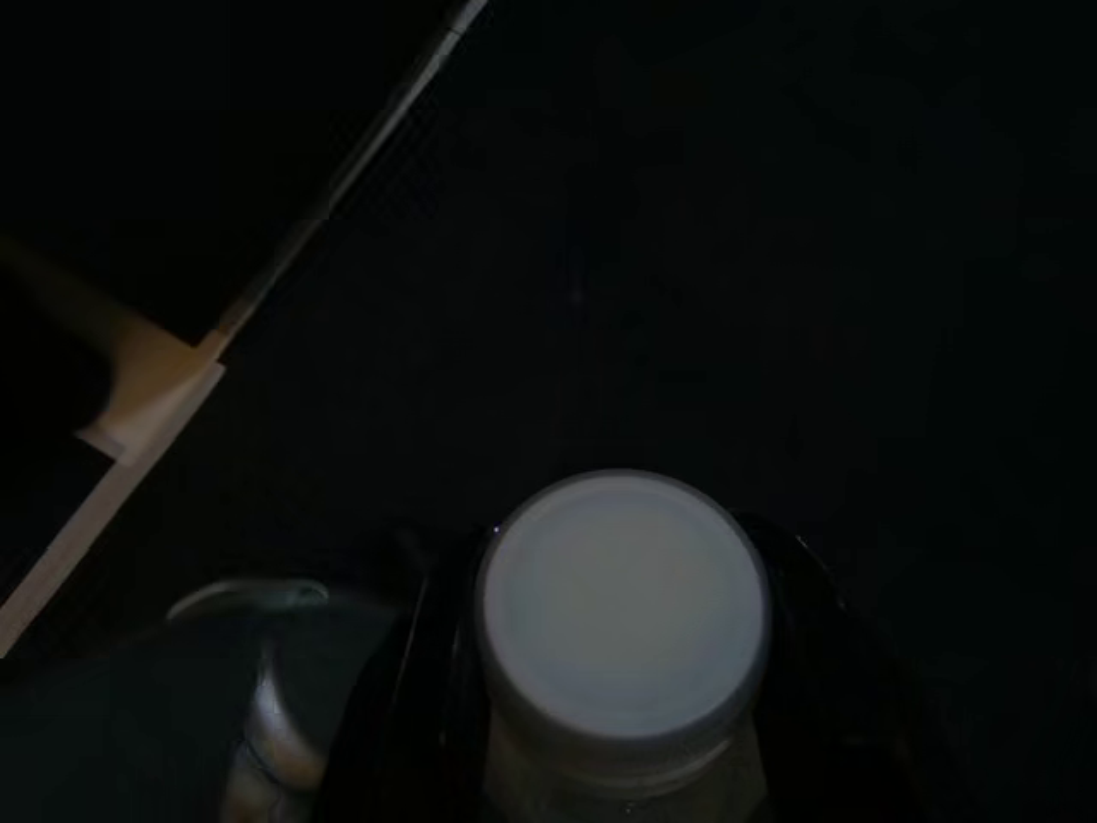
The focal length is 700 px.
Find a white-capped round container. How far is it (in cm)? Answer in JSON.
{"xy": [623, 599], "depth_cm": 7.7}
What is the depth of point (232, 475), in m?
0.651
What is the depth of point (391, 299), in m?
0.686
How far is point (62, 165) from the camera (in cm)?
41.6
